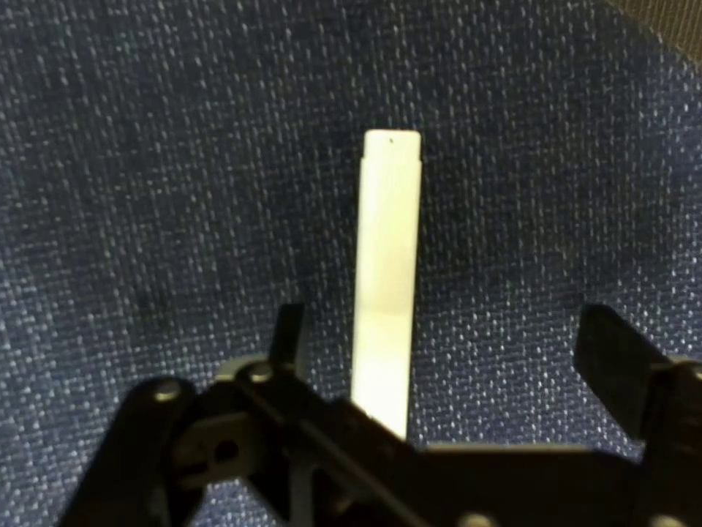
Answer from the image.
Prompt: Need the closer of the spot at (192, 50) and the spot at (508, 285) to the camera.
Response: Pretty sure it's the spot at (192, 50).

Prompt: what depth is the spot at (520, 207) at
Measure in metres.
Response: The camera is 0.159 metres from the spot at (520, 207).

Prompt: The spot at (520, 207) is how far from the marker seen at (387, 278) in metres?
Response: Around 0.046 metres, point to point.

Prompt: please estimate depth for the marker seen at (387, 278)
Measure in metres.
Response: I'd say 0.151 metres.

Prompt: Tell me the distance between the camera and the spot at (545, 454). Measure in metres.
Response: Somewhere near 0.096 metres.

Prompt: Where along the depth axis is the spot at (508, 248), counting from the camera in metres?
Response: That's 0.162 metres.

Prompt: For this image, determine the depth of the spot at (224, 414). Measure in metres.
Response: I'd say 0.112 metres.

